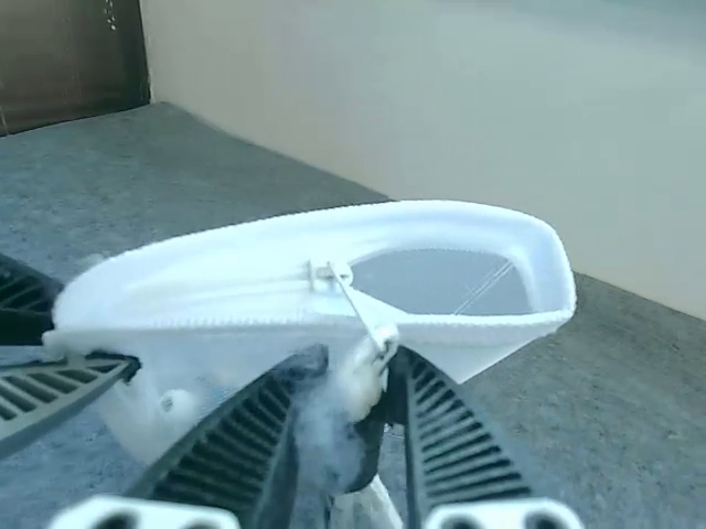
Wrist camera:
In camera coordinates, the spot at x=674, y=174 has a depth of 40.7 centimetres.
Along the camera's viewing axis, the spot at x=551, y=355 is 37.9 centimetres out.
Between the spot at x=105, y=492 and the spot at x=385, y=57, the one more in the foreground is the spot at x=105, y=492.
